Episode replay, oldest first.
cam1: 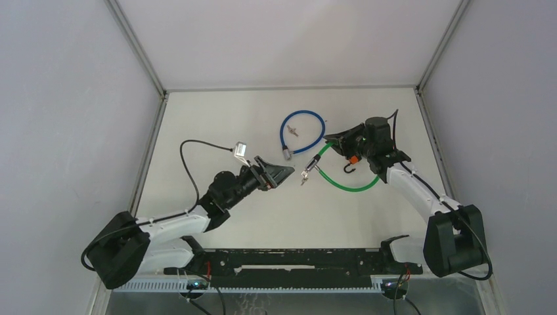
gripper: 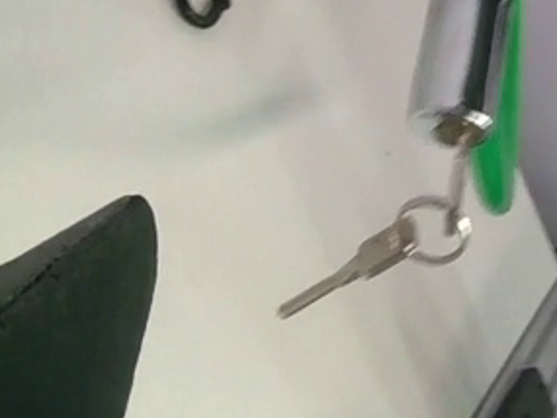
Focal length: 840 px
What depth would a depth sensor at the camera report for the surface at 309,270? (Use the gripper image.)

Close to 443 mm.

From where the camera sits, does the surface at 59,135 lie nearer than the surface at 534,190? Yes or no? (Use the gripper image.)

yes

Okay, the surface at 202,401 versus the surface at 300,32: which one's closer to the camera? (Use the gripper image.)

The surface at 202,401 is nearer.

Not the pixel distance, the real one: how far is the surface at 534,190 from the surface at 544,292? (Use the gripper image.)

It's about 134 mm.

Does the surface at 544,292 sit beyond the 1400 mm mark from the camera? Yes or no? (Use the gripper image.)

no

